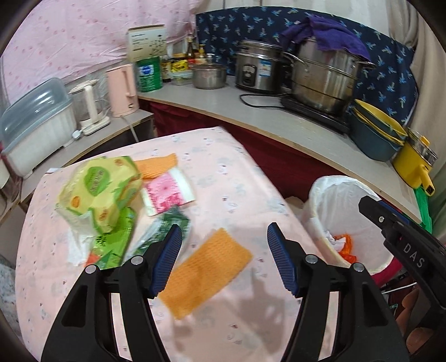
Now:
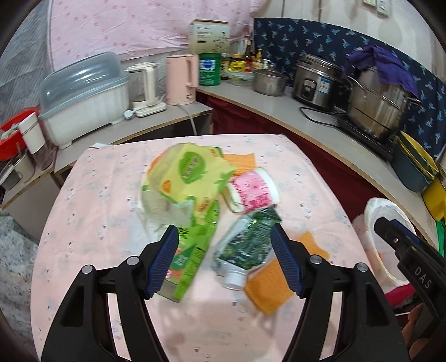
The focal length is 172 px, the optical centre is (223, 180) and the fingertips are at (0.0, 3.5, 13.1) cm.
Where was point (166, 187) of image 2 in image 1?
[75, 202]
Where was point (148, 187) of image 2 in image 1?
[59, 204]
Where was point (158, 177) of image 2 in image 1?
[68, 195]
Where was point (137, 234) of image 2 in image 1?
[71, 246]
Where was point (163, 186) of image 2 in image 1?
[72, 202]
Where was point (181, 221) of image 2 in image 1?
[91, 230]
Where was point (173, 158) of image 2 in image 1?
[79, 176]
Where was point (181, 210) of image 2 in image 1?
[86, 221]
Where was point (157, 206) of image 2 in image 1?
[75, 219]
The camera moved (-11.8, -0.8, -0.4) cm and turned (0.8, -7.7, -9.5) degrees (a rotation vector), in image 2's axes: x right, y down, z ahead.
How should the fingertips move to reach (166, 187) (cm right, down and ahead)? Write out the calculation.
In image 1: (75, 202)
Lens distortion: too large to triangulate
Estimated depth ≈ 20.5 cm
Right of the camera ≈ -7.1 cm
Down from the camera ≈ 0.9 cm
Offset = (right, down, depth) − fingertips = (-7.1, 0.9, 20.5) − (0.0, 3.5, 13.1) = (-7.1, -2.6, 7.4) cm
Between the fingers? no
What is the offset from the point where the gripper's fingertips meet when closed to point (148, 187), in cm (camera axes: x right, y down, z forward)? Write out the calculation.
In image 1: (59, 204)
Lens distortion: too large to triangulate
Estimated depth ≈ 18.2 cm
Right of the camera ≈ -8.6 cm
Down from the camera ≈ 0.8 cm
Offset = (right, down, depth) − fingertips = (-8.6, 0.8, 18.2) − (0.0, 3.5, 13.1) = (-8.6, -2.7, 5.1) cm
Between the fingers? no
